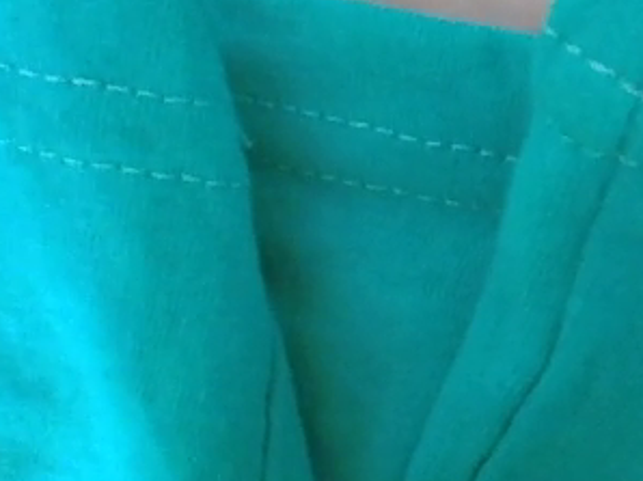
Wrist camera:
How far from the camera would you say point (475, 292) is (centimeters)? 8.9cm
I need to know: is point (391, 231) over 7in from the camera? no
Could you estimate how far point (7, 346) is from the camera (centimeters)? 10.1cm
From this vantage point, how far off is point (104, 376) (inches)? 3.8in
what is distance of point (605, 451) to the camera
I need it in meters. 0.084m
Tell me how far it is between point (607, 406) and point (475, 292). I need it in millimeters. 18mm
